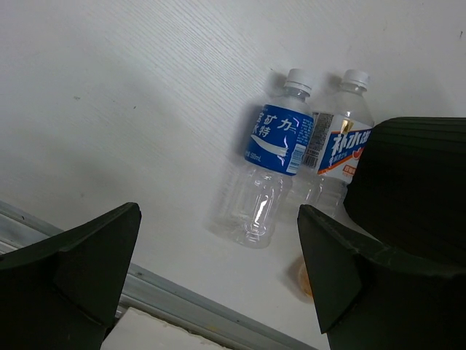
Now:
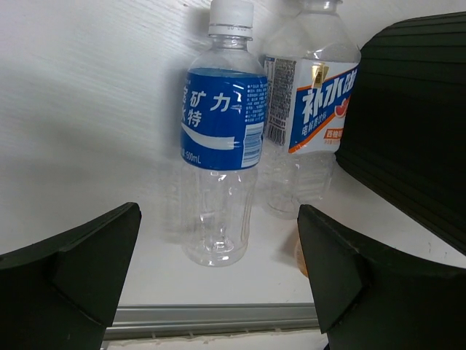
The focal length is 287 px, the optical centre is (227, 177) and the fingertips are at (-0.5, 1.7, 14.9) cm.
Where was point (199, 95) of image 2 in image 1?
[271, 118]
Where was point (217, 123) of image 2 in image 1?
[278, 137]
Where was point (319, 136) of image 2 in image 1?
[339, 168]
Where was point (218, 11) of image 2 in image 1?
[293, 74]
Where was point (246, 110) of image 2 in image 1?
[299, 134]
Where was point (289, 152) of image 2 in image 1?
[317, 173]
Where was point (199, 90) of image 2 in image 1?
[272, 115]
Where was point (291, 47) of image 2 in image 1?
[331, 107]
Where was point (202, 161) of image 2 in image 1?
[262, 160]
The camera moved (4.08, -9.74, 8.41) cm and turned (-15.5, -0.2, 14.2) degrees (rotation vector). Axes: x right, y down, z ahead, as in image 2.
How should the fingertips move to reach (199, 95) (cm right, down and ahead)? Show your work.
Match in image 1: (271, 118)
Lens distortion: small
Without the rotation = (271, 118) rotated by (15.5, 0.2, -14.2) degrees = (249, 20)
Parallax in y = 20 - 95 = -75 px
Pixels from centre = 20 - 177 = -157 px
Depth = (focal length * move down - pixels from centre * move ahead) / parallax = (287 * (-9.74) - (-157) * 8.41) / (-75) = (-2795.38 - (-1320.37)) / (-75) = -1475.01 / (-75) = 19.7 cm
Right of the camera = (x - centre x) * depth / focal length = (199 - 227) * 19.7 / 287 = -1.9 cm
Down from the camera = (y - centre y) * depth / focal length = (95 - 177) * 19.7 / 287 = -5.6 cm
Offset = (right, down, depth) - fingertips = (-1.9, -5.6, 19.7) - (-0.5, 1.7, 14.9) = (-1.4, -7.3, 4.8) cm
Between the fingers? no
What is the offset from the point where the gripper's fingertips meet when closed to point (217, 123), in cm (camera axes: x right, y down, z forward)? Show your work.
Match in image 1: (278, 137)
Lens distortion: small
Without the rotation = (278, 137) rotated by (15.5, 0.2, -14.2) degrees = (261, 40)
Parallax in y = 40 - 123 = -83 px
Pixels from centre = 40 - 177 = -137 px
Depth = (focal length * move down - pixels from centre * move ahead) / parallax = (287 * (-9.74) - (-137) * 8.41) / (-83) = (-2795.38 - (-1152.17)) / (-83) = -1643.21 / (-83) = 19.8 cm
Right of the camera = (x - centre x) * depth / focal length = (217 - 227) * 19.8 / 287 = -0.7 cm
Down from the camera = (y - centre y) * depth / focal length = (123 - 177) * 19.8 / 287 = -3.7 cm
Offset = (right, down, depth) - fingertips = (-0.7, -3.7, 19.8) - (-0.5, 1.7, 14.9) = (-0.2, -5.4, 4.9) cm
Between the fingers? no
